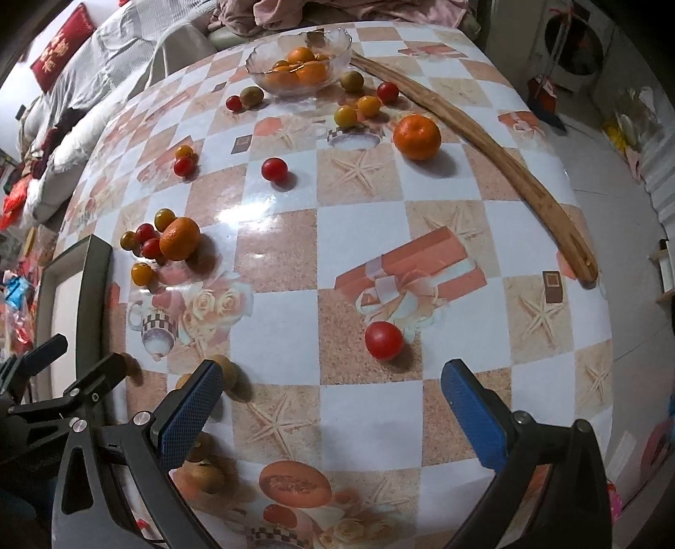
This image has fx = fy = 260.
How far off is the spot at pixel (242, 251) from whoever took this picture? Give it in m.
roughly 0.192 meters

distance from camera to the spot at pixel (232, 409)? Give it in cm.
roughly 16.4 centimeters

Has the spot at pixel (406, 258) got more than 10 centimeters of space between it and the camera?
yes

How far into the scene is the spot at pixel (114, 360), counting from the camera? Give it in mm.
roughly 115 millimeters

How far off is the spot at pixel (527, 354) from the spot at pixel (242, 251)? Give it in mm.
roughly 226 millimeters

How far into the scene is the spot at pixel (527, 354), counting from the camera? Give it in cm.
roughly 14.0 centimeters

